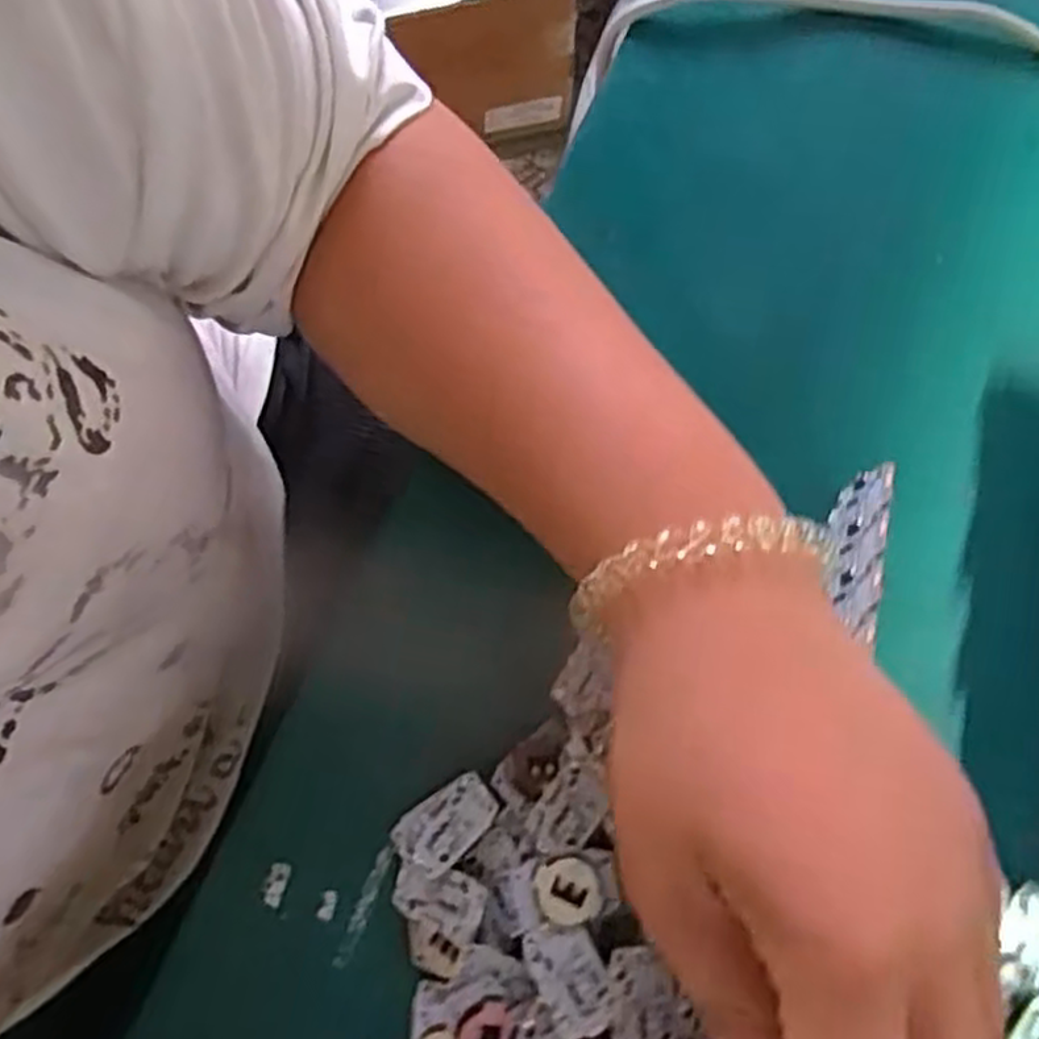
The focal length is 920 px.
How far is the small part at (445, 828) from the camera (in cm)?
28.1
